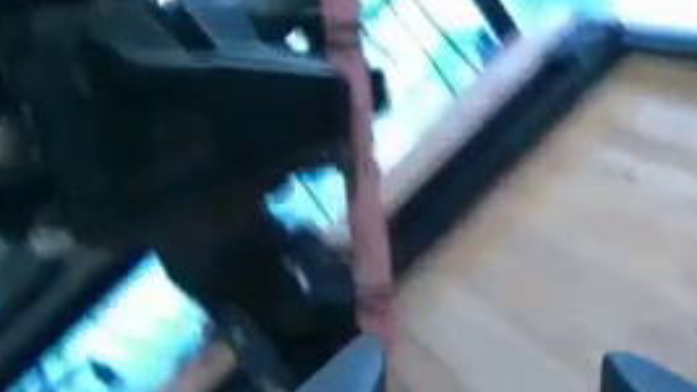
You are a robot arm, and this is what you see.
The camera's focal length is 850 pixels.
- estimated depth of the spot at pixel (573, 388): 503 millimeters.
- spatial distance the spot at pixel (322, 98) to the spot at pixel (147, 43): 53 millimeters.
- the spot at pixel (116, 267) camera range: 1059 millimeters.
